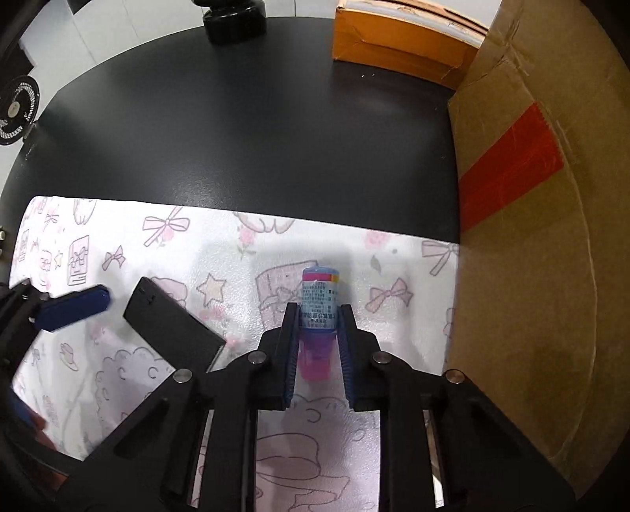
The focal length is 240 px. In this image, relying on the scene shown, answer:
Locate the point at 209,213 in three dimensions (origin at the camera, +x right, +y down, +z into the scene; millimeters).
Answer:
(-66, -23, 140)

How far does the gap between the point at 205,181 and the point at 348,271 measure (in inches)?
4.29

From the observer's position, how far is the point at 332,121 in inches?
6.32

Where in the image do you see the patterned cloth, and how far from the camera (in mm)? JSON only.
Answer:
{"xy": [221, 252], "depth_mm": 134}

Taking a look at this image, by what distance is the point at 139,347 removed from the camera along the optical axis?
0.116 metres

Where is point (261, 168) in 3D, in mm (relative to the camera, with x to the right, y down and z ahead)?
(-35, -53, 149)

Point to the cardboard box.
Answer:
(532, 244)

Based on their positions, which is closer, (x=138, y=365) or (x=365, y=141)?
(x=138, y=365)

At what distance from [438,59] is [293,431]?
0.309 metres

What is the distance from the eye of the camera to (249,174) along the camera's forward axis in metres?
0.147

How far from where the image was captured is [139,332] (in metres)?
0.112

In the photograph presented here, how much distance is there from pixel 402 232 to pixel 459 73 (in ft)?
0.597

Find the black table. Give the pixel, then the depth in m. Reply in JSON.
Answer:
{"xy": [252, 138], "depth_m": 0.155}

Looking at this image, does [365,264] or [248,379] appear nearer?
[248,379]

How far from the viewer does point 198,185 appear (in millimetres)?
145

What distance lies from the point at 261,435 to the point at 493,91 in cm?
24.8

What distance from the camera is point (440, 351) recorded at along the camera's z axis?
0.392 ft

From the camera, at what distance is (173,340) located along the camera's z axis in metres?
0.111

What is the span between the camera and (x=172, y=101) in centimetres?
17.1
